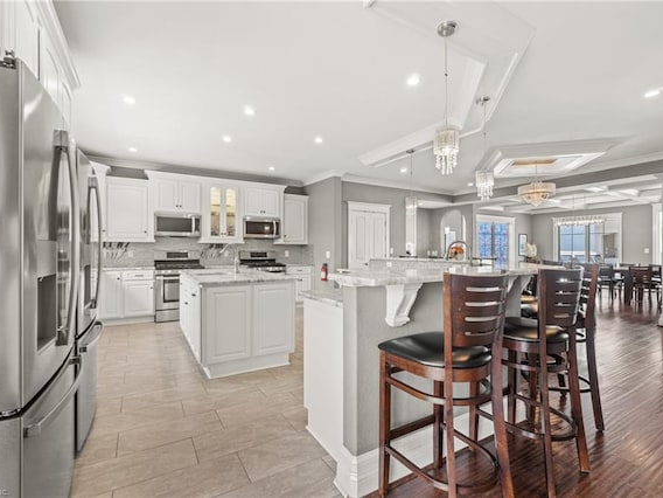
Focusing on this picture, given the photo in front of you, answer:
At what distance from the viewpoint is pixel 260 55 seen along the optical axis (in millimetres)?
2648

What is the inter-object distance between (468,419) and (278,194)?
18.3 feet

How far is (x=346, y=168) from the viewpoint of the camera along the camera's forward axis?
6.28 metres

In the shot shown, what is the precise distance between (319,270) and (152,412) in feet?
15.3

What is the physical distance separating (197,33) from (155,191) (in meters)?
3.97

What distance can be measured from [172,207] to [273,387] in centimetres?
419

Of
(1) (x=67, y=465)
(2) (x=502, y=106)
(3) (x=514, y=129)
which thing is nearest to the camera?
(1) (x=67, y=465)

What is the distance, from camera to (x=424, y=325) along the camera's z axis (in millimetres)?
1948

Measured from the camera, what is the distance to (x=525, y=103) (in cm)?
340

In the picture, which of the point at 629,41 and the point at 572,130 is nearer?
the point at 629,41

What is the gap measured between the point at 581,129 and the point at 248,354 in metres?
4.81

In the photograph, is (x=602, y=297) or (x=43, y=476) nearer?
(x=43, y=476)

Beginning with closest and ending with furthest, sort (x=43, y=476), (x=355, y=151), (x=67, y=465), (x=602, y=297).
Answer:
(x=43, y=476)
(x=67, y=465)
(x=355, y=151)
(x=602, y=297)

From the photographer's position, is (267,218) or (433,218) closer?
(267,218)

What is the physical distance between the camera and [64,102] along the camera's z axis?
104 inches

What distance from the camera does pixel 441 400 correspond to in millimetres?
1376

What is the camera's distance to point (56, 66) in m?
2.34

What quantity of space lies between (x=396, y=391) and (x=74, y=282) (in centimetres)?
163

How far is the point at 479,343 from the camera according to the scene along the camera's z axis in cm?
137

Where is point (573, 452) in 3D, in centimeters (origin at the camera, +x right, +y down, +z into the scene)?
(146, 122, 195)

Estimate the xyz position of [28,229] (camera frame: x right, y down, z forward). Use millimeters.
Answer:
(-1014, -65, 1143)

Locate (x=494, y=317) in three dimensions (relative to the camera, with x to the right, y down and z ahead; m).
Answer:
(0.70, 0.29, 1.40)

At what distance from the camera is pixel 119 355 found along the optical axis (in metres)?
3.83
